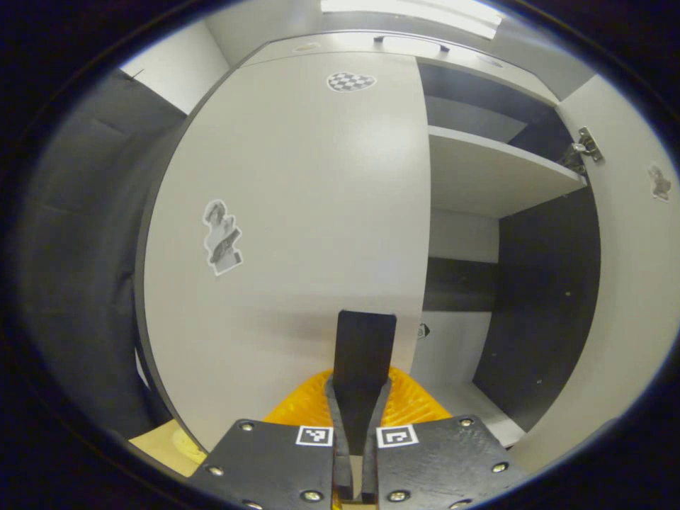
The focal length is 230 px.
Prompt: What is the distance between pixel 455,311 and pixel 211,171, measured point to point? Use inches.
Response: 18.4 inches

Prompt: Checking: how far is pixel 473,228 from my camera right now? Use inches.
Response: 15.6 inches

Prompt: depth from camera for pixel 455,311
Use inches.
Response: 15.7 inches

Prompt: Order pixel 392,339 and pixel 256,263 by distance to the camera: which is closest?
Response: pixel 392,339

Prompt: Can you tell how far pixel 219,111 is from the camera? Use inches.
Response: 7.0 inches

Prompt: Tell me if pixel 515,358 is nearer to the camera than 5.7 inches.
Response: no

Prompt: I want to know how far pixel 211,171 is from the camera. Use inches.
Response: 6.5 inches

